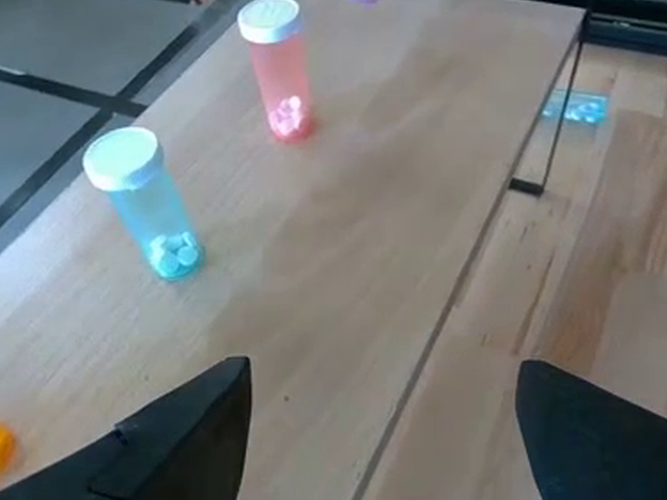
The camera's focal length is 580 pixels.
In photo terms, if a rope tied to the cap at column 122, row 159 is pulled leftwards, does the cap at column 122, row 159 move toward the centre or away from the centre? away from the centre
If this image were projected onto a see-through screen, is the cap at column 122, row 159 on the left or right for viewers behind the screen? right
